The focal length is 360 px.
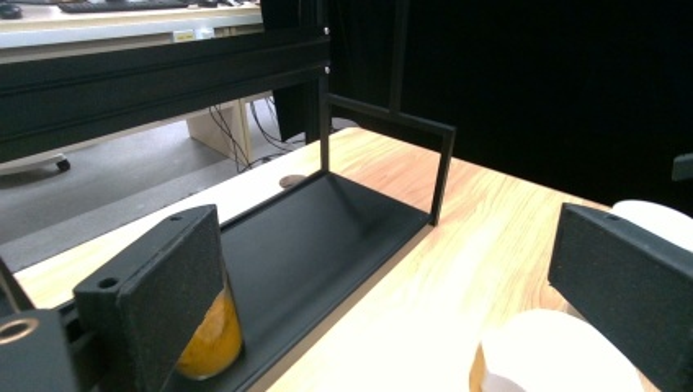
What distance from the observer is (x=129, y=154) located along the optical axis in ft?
6.639

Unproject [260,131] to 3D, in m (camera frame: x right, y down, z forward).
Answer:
(-0.499, -0.381, 2.078)

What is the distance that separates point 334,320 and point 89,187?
183.8 centimetres

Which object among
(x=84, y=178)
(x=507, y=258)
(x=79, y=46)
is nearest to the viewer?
(x=507, y=258)

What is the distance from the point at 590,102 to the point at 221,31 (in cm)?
138.6

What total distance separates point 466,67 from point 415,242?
65.1cm

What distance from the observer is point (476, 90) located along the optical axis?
0.924 m

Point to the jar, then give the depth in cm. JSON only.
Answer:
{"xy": [208, 338], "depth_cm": 27.7}

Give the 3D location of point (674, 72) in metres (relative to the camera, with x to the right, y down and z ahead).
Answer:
(0.612, -0.231, 0.659)

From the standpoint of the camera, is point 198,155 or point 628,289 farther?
point 198,155

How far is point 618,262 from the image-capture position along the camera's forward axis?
0.075 metres

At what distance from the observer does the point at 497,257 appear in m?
0.437

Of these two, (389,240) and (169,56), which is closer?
(169,56)

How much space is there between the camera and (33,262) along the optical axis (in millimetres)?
1271

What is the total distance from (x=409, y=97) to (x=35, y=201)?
1.701m

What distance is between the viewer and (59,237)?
1.386 meters

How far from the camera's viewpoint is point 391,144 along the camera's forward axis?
0.715 meters

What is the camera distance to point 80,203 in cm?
158.9
